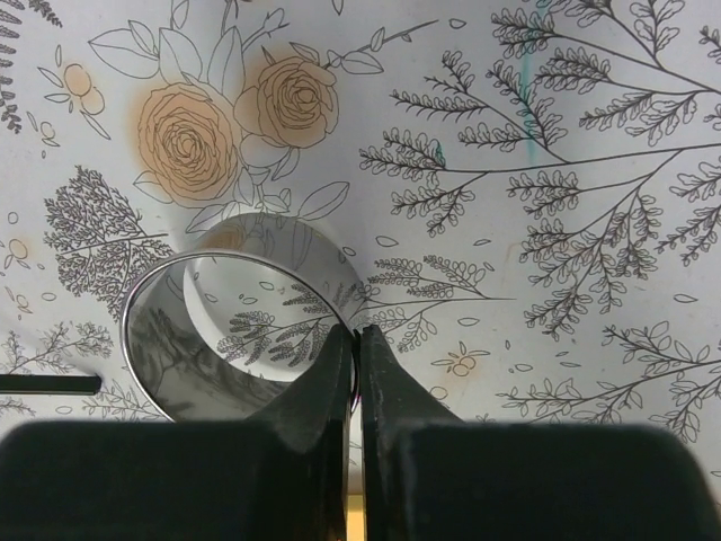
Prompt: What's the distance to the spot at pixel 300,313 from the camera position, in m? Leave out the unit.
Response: 0.172

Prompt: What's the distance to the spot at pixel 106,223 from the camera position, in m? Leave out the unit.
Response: 0.181

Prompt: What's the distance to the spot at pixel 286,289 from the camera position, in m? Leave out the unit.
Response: 0.169

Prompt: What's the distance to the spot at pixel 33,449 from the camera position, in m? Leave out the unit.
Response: 0.033

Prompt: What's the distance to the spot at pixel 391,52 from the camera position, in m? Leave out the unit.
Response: 0.132

